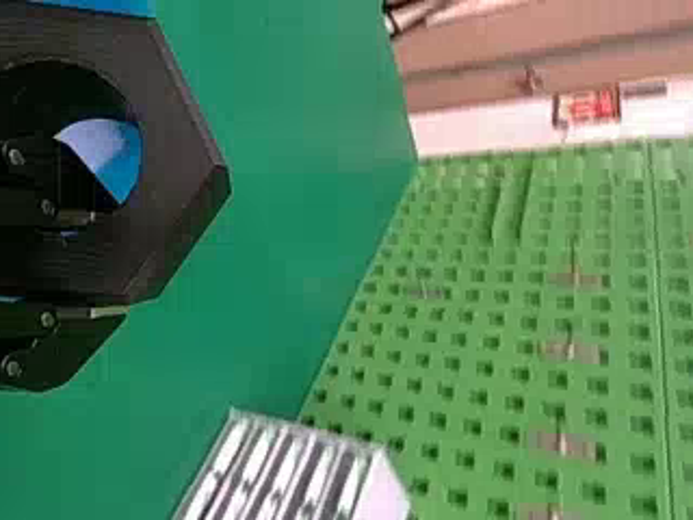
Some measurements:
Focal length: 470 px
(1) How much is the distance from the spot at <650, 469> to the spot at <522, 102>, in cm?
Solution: The spot at <650, 469> and the spot at <522, 102> are 122.9 cm apart.
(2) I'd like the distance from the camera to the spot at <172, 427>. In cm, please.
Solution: From the look of it, the spot at <172, 427> is 52.6 cm from the camera.
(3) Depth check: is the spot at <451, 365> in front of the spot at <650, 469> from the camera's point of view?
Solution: no
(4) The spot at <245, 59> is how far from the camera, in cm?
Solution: From where the picture was taken, the spot at <245, 59> is about 61.7 cm away.
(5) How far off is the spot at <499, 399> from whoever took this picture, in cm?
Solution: From the lens, the spot at <499, 399> is about 68.5 cm away.
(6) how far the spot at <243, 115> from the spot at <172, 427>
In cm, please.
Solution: The vector from the spot at <243, 115> to the spot at <172, 427> has a length of 40.3 cm.
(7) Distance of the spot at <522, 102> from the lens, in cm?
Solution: From where the picture was taken, the spot at <522, 102> is about 152.4 cm away.
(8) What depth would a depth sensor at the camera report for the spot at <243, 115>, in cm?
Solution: From the viewpoint of this photo, the spot at <243, 115> is 61.6 cm away.
